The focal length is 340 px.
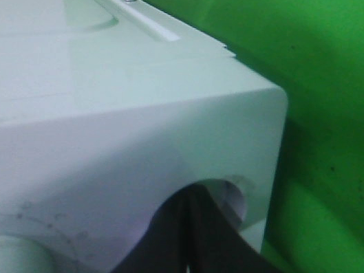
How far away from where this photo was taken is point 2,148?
0.077m

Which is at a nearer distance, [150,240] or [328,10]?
[150,240]

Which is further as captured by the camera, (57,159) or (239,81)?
(239,81)

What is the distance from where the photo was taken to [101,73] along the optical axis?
0.103 m

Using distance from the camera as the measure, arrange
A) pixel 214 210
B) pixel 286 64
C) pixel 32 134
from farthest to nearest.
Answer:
pixel 286 64 > pixel 214 210 > pixel 32 134

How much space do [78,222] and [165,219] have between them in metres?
0.023

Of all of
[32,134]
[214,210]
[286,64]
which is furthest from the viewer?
[286,64]

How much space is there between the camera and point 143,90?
0.311 ft

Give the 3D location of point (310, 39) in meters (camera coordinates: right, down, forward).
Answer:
(0.043, -0.033, 0.117)

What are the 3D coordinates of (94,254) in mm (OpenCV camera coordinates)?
(-25, 33, 99)

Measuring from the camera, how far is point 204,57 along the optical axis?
4.88 inches

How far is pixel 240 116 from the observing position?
10.1 cm

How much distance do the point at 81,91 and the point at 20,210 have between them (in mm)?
33

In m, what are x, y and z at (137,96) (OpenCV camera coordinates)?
(-0.012, -0.011, 0.091)

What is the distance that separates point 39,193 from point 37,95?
0.024 meters

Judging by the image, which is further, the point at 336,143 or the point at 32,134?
the point at 336,143

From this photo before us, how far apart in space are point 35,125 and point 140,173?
3.0cm

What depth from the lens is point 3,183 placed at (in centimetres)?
8.0

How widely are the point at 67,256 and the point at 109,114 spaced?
0.042 metres

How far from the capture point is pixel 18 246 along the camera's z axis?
8.5 cm

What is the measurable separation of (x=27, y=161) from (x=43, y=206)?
0.042 ft

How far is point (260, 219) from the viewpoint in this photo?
125mm

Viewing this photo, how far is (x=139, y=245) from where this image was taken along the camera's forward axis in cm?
8.2
